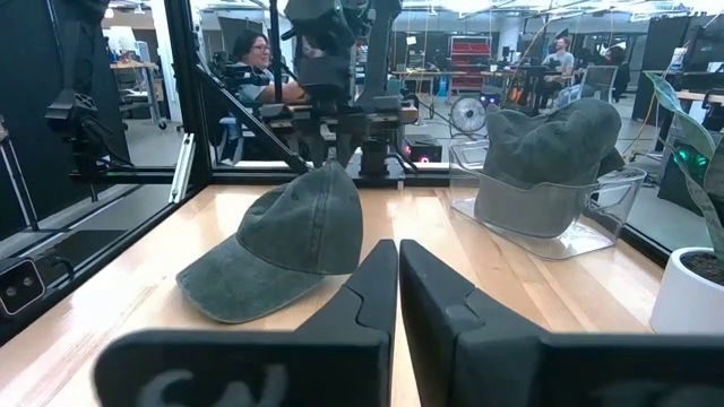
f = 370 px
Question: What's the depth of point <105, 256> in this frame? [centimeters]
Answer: The range from the camera to point <105, 256> is 50.0 centimeters.

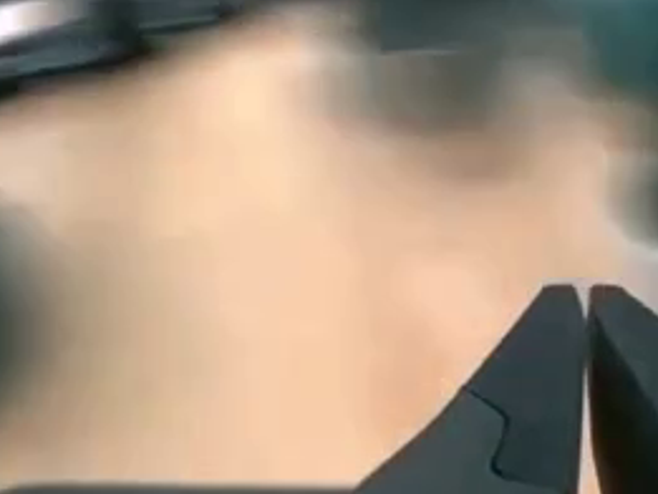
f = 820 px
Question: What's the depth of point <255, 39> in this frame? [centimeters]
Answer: The range from the camera to point <255, 39> is 79.0 centimeters.

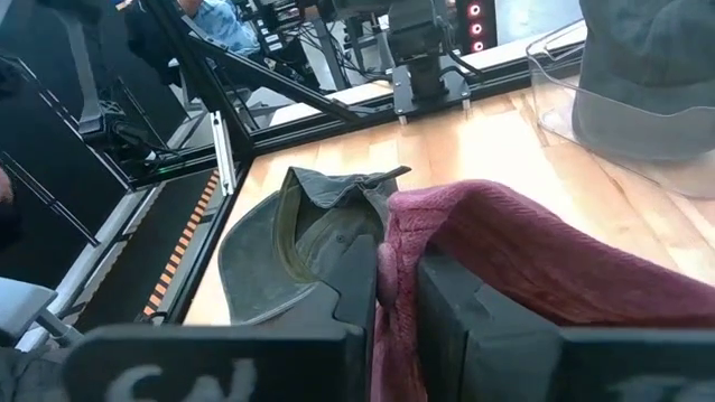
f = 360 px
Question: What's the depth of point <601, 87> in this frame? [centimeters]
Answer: The range from the camera to point <601, 87> is 39.8 centimeters.

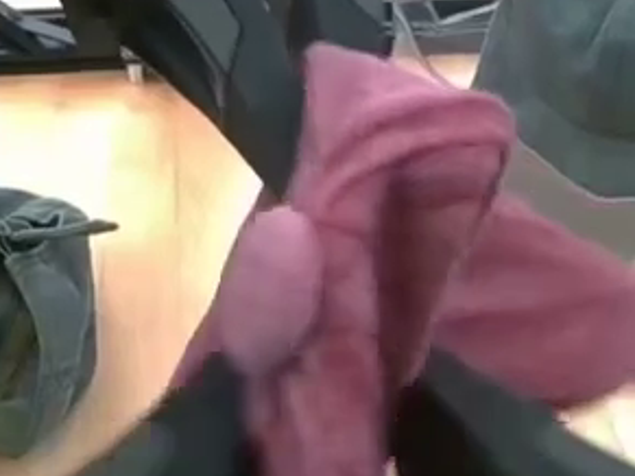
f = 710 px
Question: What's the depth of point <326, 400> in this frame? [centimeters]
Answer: The range from the camera to point <326, 400> is 8.1 centimeters.

